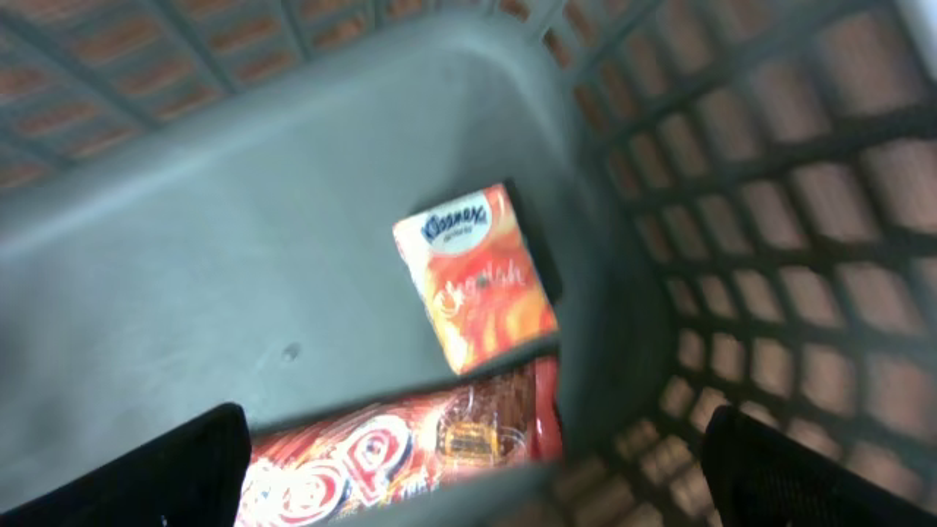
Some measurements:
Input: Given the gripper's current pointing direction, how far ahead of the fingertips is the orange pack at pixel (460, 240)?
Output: 12.5 centimetres.
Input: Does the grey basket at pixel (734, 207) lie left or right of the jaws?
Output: Right.
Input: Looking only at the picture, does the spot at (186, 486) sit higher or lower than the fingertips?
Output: Lower.
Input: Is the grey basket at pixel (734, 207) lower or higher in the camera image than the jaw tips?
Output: Higher.
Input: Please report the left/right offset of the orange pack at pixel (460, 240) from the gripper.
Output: Left 0.5 centimetres.
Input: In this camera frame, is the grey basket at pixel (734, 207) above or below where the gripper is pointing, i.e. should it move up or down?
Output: Up.
